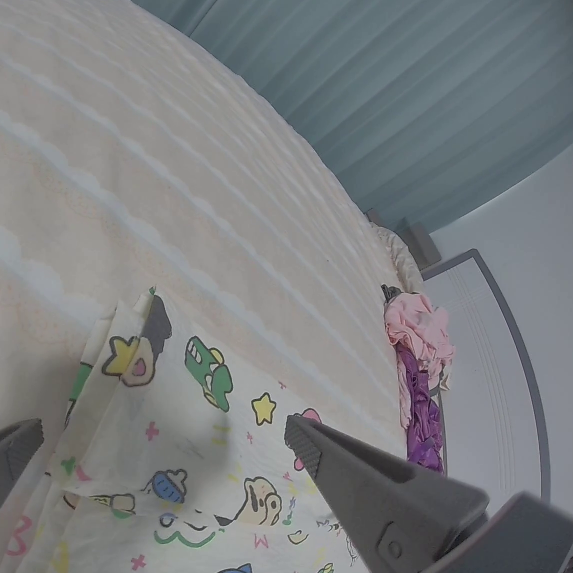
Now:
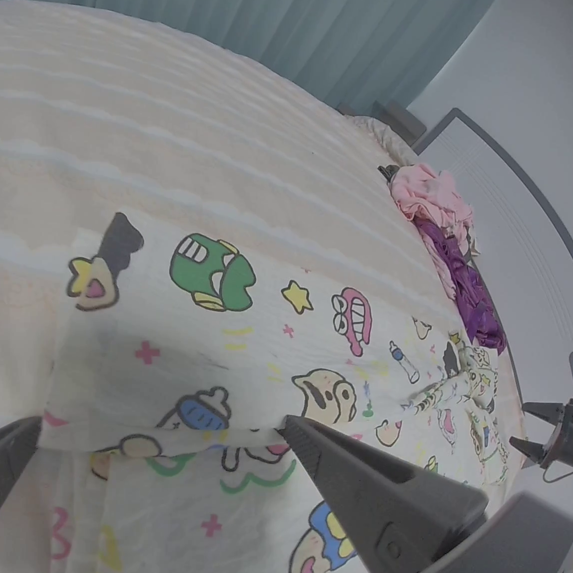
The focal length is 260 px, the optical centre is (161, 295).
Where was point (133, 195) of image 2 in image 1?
[164, 267]
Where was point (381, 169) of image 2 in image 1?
[384, 288]
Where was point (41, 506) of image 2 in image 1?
[13, 512]
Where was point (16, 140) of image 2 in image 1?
[81, 170]
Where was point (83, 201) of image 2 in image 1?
[121, 260]
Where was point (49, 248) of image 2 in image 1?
[82, 297]
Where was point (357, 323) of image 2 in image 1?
hidden
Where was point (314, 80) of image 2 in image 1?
[356, 181]
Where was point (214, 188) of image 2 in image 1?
[231, 280]
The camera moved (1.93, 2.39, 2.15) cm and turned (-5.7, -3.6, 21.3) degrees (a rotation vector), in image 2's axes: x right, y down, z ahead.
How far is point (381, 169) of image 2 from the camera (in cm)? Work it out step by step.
In image 1: (384, 288)
Lens distortion: too large to triangulate
Depth by eye ≈ 50.6 cm
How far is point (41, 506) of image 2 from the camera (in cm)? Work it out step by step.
In image 1: (13, 512)
Lens distortion: too large to triangulate
Depth by eye ≈ 6.7 cm
